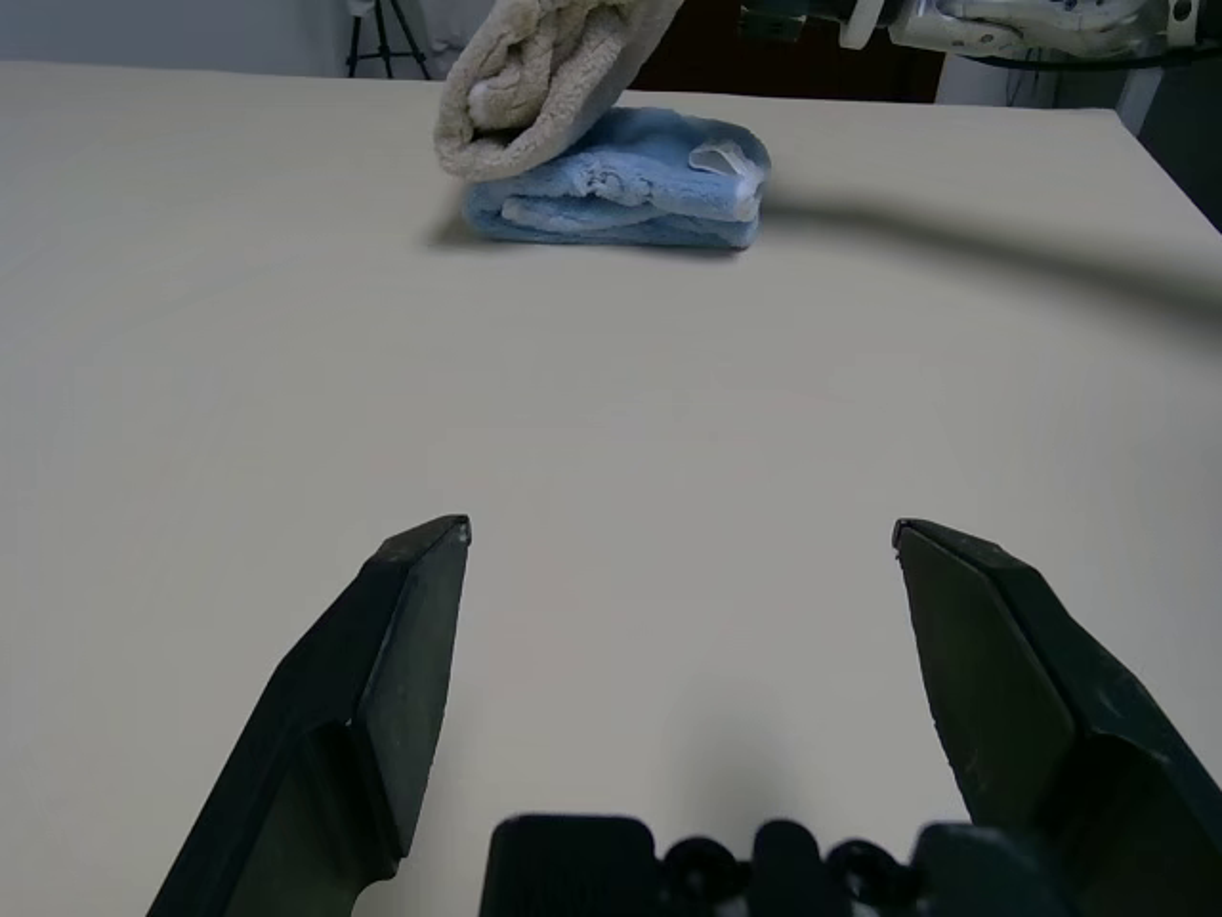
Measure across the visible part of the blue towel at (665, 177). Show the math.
Real span ~ 13.6 cm
Endpoints: (524, 173), (765, 180)
Span in pixels = sqrt((765 - 524)**2 + (180 - 173)**2) = 241 px
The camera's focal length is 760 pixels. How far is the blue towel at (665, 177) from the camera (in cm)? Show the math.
Depth = focal length * real span / span in pixels = 760 * 13.6 / 241 = 42.9 cm
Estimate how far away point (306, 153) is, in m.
0.599
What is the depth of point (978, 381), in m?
0.327
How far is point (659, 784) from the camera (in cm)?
18.8
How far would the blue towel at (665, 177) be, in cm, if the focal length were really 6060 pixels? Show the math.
Depth = focal length * real span / span in pixels = 6060 * 13.6 / 241 = 342.0 cm
